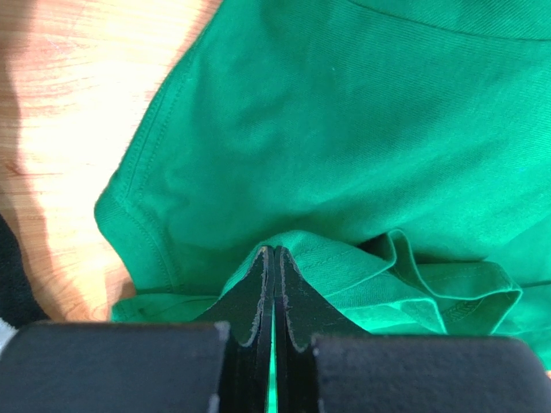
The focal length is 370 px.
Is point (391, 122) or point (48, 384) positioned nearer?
point (48, 384)

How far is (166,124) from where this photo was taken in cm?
19.3

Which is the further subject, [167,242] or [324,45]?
[167,242]

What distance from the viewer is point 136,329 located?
3.3 centimetres

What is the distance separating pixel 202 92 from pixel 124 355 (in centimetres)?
17.7

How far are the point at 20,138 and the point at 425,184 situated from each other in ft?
0.717

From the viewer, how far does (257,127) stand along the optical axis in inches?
7.90

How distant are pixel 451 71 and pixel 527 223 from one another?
124 mm

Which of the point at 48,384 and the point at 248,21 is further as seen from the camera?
the point at 248,21

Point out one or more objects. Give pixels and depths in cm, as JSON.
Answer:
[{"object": "green t-shirt", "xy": [387, 129], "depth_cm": 20.4}]

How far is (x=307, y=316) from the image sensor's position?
0.264 ft

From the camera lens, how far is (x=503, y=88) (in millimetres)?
200

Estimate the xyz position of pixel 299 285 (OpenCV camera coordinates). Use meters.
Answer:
(0.007, 0.022, 0.102)

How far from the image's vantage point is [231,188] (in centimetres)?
20.8

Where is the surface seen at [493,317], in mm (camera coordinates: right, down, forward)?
(154, 78, 259)

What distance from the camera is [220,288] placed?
0.736 feet

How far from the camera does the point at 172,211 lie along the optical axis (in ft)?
0.685

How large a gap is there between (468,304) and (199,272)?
19.0 cm
